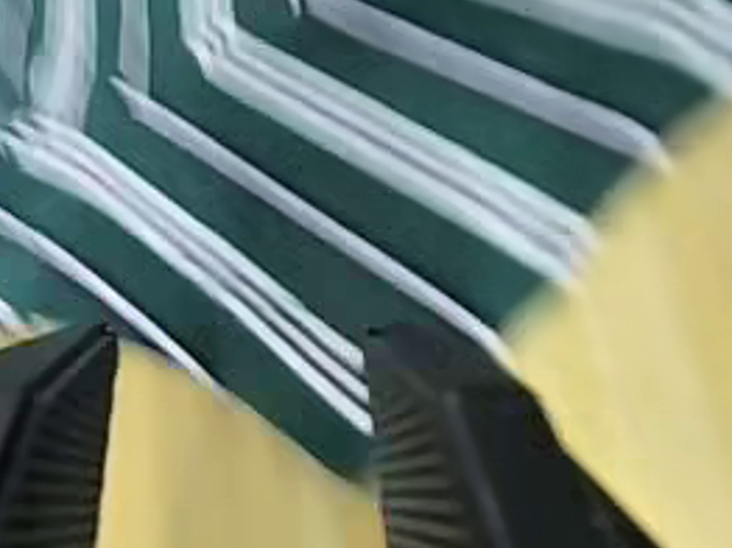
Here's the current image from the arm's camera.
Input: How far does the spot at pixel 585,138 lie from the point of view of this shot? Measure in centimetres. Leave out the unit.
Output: 14.2
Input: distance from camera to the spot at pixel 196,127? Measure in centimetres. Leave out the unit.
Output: 16.2
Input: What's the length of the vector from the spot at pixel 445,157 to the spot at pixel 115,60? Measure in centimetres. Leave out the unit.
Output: 7.8
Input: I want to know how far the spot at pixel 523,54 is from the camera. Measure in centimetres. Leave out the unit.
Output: 14.6
